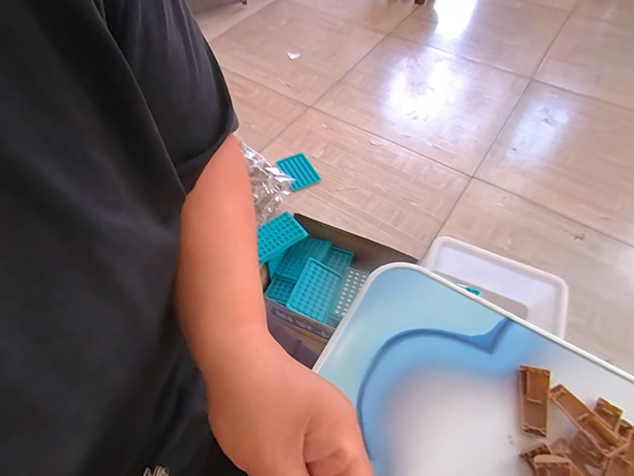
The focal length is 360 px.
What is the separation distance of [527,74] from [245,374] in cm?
164.5

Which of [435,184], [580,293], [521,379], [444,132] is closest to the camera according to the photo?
[521,379]

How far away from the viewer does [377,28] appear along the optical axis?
1.599 metres

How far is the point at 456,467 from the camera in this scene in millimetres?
269

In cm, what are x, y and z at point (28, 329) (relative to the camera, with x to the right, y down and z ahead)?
(-12.4, 3.9, 15.3)

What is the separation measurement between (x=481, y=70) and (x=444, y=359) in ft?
4.931

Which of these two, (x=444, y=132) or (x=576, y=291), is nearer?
(x=576, y=291)

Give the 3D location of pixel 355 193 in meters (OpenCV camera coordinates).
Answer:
(0.113, -0.133, 1.079)

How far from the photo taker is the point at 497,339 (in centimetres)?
31.3

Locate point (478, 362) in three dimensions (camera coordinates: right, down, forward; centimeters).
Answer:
(13.3, 10.2, 30.6)

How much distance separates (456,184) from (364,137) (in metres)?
0.327

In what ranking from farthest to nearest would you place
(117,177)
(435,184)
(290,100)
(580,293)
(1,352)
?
(290,100), (435,184), (580,293), (117,177), (1,352)

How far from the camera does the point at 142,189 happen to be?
0.680 ft

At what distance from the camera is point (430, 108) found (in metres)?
1.273

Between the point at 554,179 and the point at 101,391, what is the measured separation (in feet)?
4.115

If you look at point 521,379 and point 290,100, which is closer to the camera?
point 521,379

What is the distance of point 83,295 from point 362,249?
0.724 metres

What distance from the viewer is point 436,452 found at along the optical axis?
0.896 ft

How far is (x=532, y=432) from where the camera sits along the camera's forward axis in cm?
27.6

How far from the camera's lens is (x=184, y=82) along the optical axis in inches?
8.85

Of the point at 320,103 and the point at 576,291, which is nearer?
the point at 576,291

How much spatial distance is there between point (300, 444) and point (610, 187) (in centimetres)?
127.6

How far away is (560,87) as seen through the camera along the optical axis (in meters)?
1.370
